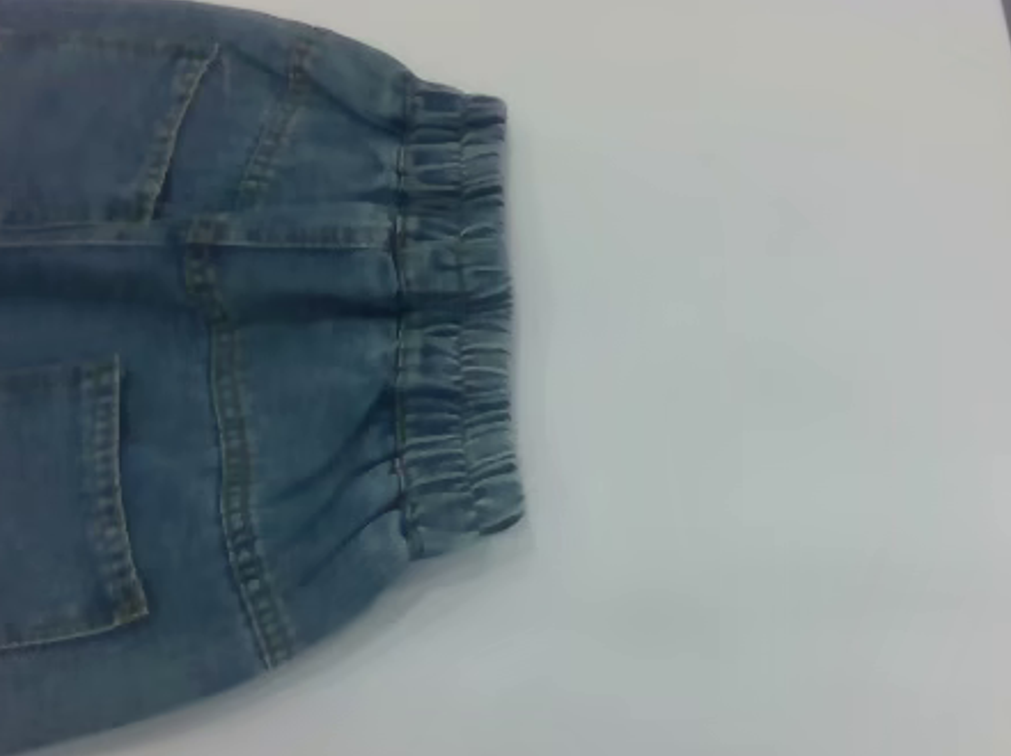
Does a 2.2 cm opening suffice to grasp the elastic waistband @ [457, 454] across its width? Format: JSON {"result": false}
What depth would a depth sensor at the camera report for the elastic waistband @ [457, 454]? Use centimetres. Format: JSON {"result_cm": 48.0}
